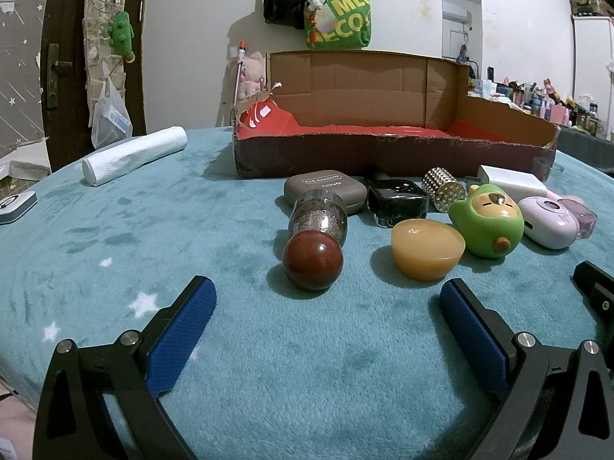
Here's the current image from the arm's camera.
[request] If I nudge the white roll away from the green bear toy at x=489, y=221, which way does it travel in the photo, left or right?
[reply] Left.
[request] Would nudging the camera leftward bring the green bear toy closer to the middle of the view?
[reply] No.
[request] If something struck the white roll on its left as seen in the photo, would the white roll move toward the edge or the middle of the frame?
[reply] The middle.
